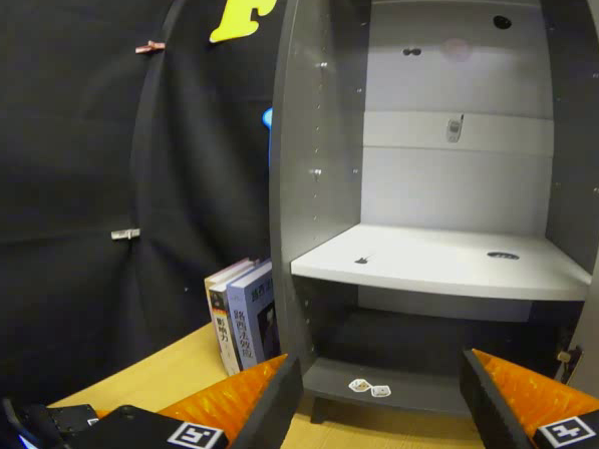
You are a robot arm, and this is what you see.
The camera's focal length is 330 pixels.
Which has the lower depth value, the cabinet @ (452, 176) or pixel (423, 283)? Closer: pixel (423, 283)
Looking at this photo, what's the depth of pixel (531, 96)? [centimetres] 39.4 cm, roughly.
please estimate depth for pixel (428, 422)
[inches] It's roughly 15.5 in from the lens.
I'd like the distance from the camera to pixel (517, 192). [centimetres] The depth is 43.4 cm.
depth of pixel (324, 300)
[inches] Looks like 18.6 in.
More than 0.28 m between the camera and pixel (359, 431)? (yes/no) yes
